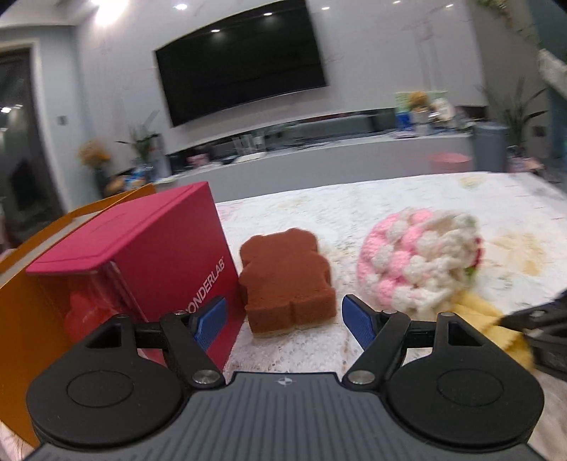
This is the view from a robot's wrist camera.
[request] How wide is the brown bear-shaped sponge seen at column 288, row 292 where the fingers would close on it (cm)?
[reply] 7.2 centimetres.
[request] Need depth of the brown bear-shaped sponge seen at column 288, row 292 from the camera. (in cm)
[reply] 19.2 centimetres.
